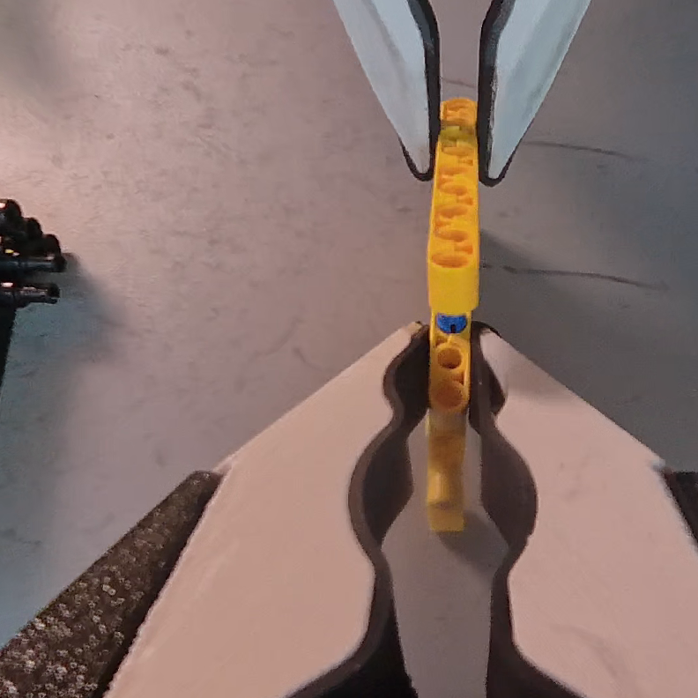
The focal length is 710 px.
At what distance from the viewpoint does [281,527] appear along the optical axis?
0.09m

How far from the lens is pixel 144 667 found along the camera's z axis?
7.2 cm

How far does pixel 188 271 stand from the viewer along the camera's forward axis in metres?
0.20

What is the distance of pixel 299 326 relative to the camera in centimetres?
18.6
